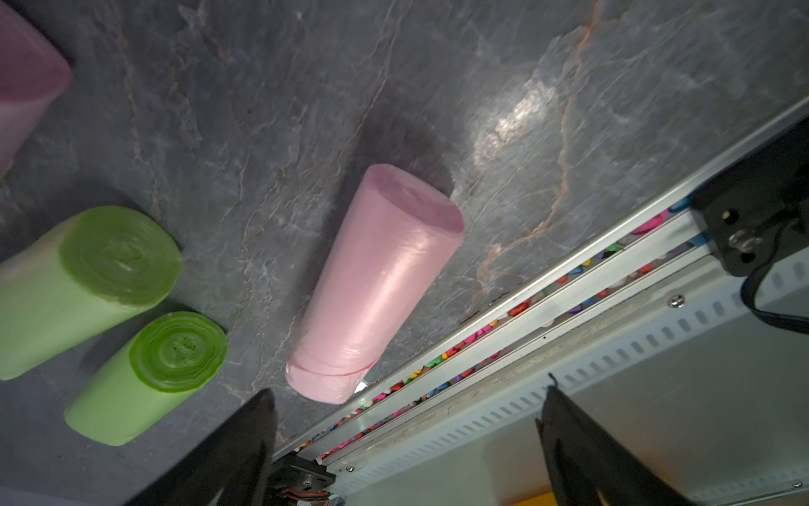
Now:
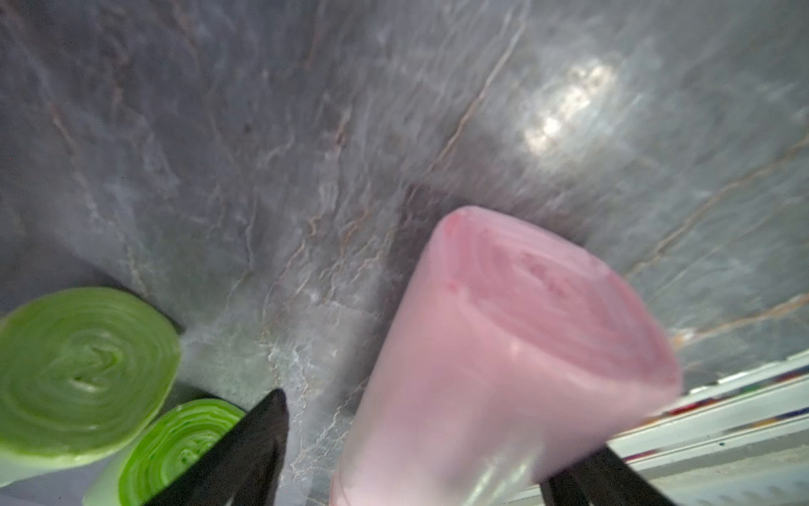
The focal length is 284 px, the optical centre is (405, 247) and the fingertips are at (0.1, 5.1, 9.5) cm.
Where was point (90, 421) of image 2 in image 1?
[129, 287]
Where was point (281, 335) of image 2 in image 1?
[256, 252]
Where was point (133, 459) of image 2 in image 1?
[138, 341]
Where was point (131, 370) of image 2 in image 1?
[151, 265]
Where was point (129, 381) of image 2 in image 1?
[150, 271]
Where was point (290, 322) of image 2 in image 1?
[263, 241]
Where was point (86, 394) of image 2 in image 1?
[126, 271]
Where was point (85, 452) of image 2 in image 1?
[127, 304]
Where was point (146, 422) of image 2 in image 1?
[161, 298]
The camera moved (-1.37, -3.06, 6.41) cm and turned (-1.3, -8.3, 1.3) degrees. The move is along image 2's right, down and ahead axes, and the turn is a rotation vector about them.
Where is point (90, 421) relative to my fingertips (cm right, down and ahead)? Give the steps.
In image 1: (129, 287)
Lens distortion: small
Corrected for the turn = (129, 287) rotated by (1.3, 8.3, -1.3) degrees = (201, 281)
Parallax in y = 281 − 421 = -140 px
Pixels from centre = 281 − 247 = 34 px
Depth = (focal length × move down − pixels from centre × move ahead) / parallax = (284 × (-3.06) − 34 × 6.41) / (-140) = (-869.04 − 217.94) / (-140) = -1086.98 / (-140) = 7.8 cm
Right of the camera ≈ -8.7 cm
Down from the camera ≈ 4.5 cm
Offset = (right, down, depth) − fingertips = (-8.7, 4.5, 7.8) − (0.1, 5.1, 9.5) = (-8.8, -0.6, -1.7) cm
Between the fingers? no
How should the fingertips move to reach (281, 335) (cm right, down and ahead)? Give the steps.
In image 1: (256, 252)
Lens distortion: small
Corrected for the turn = (256, 252) rotated by (1.3, 8.3, -1.3) degrees = (305, 248)
Parallax in y = 248 − 335 = -87 px
Pixels from centre = 248 − 247 = 1 px
Depth = (focal length × move down − pixels from centre × move ahead) / parallax = (284 × (-3.06) − 1 × 6.41) / (-87) = (-869.04 − 6.41) / (-87) = -875.45 / (-87) = 10.1 cm
Right of the camera ≈ -4.4 cm
Down from the camera ≈ 2.9 cm
Offset = (right, down, depth) − fingertips = (-4.4, 2.9, 10.1) − (0.1, 5.1, 9.5) = (-4.5, -2.2, 0.6) cm
Between the fingers? maybe
